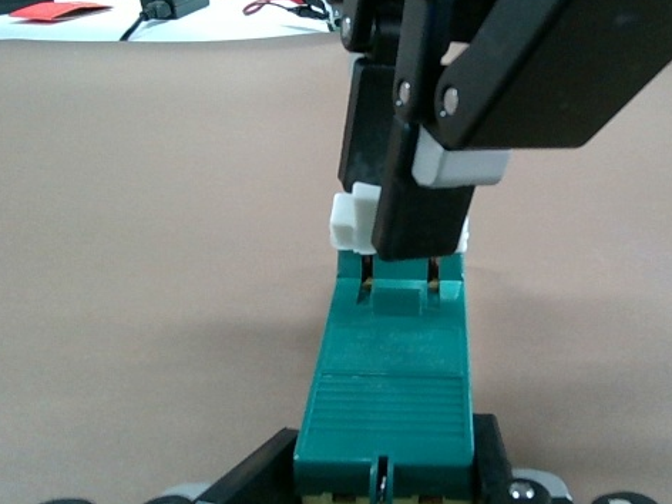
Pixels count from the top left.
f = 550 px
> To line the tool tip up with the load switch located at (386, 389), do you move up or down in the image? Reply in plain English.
That's a move up.
